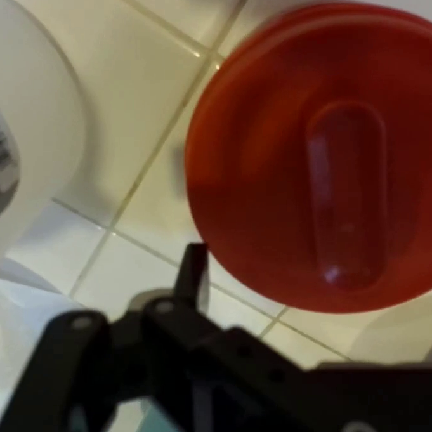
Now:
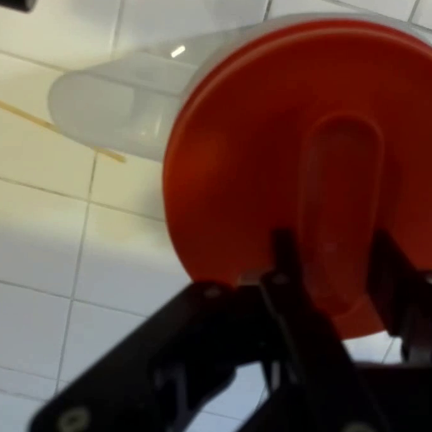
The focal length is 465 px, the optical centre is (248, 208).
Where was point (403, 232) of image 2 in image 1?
moved
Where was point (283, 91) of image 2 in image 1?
moved
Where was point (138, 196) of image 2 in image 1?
out of view
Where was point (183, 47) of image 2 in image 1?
out of view
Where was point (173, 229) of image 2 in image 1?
moved
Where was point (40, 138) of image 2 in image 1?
out of view
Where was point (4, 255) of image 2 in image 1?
out of view
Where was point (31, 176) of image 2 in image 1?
out of view
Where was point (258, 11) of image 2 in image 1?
out of view
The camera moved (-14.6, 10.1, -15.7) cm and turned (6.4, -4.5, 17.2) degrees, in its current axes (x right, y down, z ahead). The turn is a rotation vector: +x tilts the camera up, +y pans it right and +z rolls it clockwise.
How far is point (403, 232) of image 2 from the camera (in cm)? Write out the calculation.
In image 1: it moved, so can't triangulate
Estimated depth ≈ 16.3 cm
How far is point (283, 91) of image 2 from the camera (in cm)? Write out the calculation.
In image 1: it moved, so can't triangulate
Estimated depth ≈ 14.1 cm
